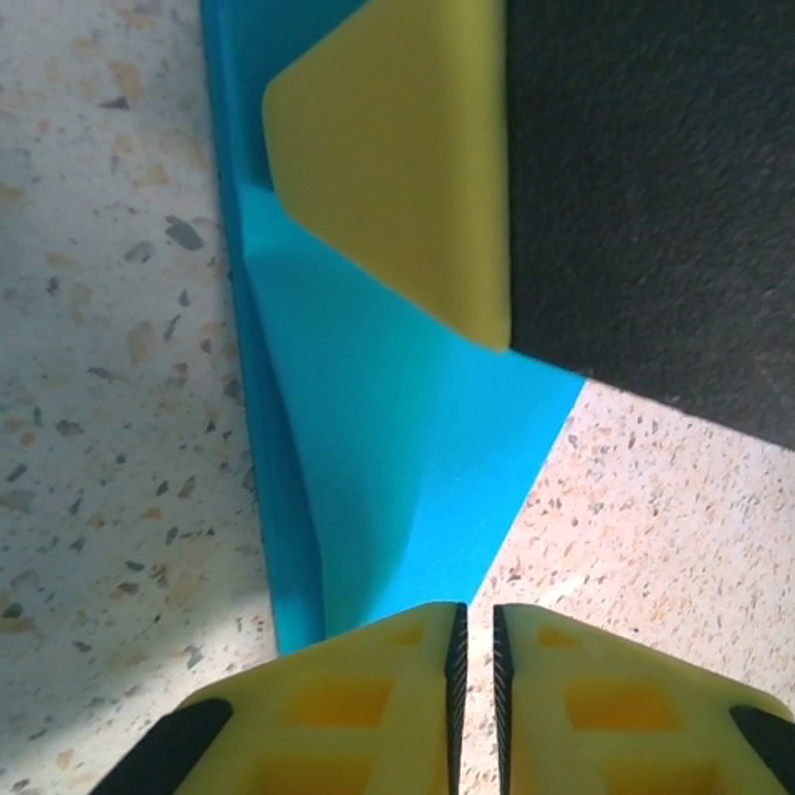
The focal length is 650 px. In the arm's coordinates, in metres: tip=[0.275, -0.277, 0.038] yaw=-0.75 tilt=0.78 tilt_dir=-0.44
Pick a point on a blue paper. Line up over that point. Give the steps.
Blue paper: pixel (403, 438)
Where the gripper would land: (370, 561)
Error right in the picture ≈ 0.007 m
Error up in the picture ≈ 0.022 m
Picture right, in the arm's axes = (cos(yaw), sin(yaw)) = (cos(-0.75), sin(-0.75)) = (0.732, -0.682)
Picture up, in the arm's axes = (-sin(yaw), cos(yaw)) = (0.682, 0.732)
Move = error right × picture right + error up × picture up = 0.007 × (0.732, -0.682) + 0.022 × (0.682, 0.732) = (0.020, 0.011) m
Goal = tip + move = (0.275, -0.277) + (0.020, 0.011) = (0.295, -0.266) m
Length of the move = √(0.020² + 0.011²) = 0.023 m
Lined up before the move (within 0.02 m)? 0.023 ≥ 0.02, so no
